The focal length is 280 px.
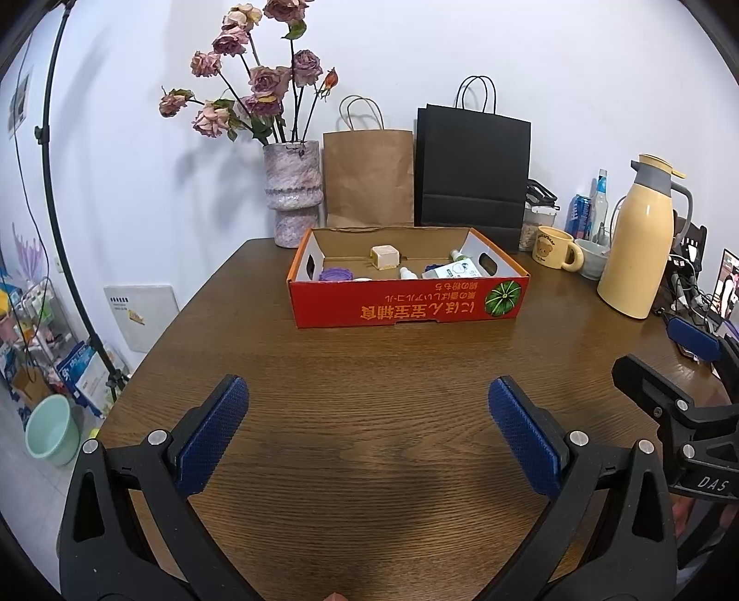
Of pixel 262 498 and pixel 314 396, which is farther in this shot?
pixel 314 396

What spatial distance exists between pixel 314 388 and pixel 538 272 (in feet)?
1.688

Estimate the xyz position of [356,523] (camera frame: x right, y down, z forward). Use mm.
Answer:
(-8, 168, 158)

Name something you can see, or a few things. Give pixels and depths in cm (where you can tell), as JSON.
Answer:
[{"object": "purple lid", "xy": [337, 274]}, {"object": "black paper bag", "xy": [472, 171], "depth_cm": 54.5}, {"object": "cream cube-shaped charger", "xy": [384, 256], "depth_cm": 51.2}, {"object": "shallow red cardboard box", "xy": [407, 305], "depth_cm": 36.0}, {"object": "green-and-white bottle", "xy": [458, 254]}, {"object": "wooden table", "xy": [370, 393], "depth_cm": 27.5}]

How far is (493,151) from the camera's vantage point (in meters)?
0.520

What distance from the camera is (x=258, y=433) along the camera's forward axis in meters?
0.226

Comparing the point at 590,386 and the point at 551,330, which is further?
the point at 551,330

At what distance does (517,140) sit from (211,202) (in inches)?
30.86

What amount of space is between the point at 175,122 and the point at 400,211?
0.675 meters

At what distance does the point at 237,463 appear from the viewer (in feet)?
0.640

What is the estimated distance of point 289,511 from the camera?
163 millimetres

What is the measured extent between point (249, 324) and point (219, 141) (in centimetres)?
53.6

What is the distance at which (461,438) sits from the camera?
22.4cm

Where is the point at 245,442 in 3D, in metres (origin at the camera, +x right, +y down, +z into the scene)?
(-0.110, 0.135, 0.216)

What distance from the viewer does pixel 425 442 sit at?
223mm

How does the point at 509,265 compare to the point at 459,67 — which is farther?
the point at 459,67

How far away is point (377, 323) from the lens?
0.371m

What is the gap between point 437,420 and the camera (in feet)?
0.798
